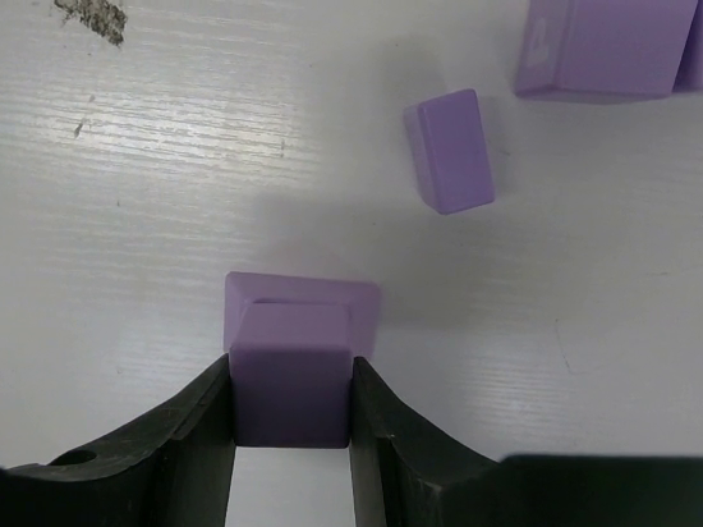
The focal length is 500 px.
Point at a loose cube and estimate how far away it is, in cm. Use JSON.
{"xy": [450, 150], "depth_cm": 12.9}
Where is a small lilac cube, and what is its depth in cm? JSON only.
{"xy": [292, 381], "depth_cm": 12.3}
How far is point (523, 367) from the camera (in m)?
0.18
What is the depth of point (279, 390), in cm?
12.3
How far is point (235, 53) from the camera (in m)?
0.15
